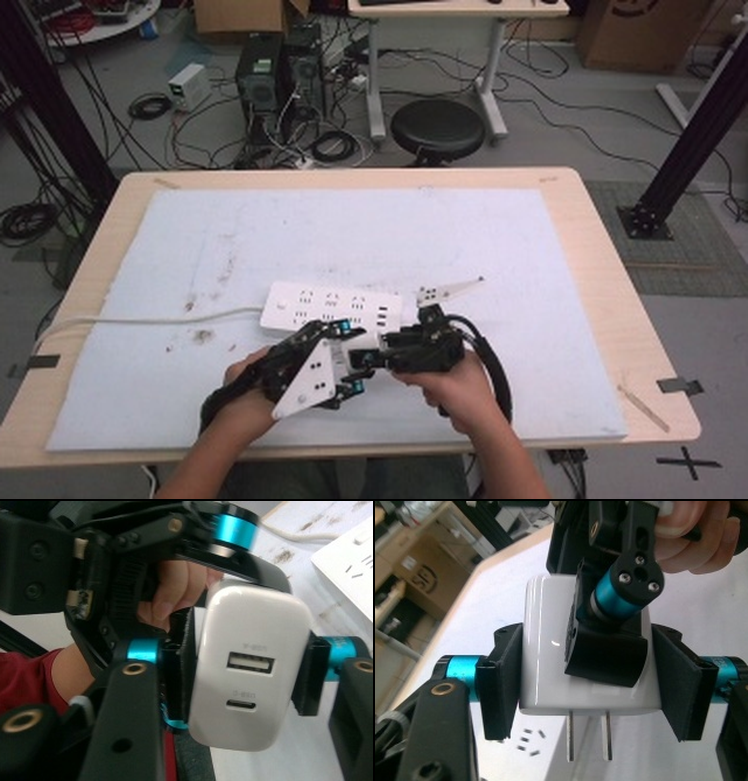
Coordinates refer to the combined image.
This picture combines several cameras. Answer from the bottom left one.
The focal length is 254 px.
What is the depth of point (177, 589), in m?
0.170
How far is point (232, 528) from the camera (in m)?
0.101
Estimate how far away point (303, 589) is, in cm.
27.4
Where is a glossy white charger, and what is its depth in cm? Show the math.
Pixel: (246, 676)
Edge pixels: (233, 748), (263, 589)
Size in pixels = sqrt((263 - 233)^2 + (748 - 589)^2) = 162 px
Actual size: about 5.7 cm
Distance = focal length * actual size / size in pixels = 254 * 5.7 / 162 = 8.9 cm
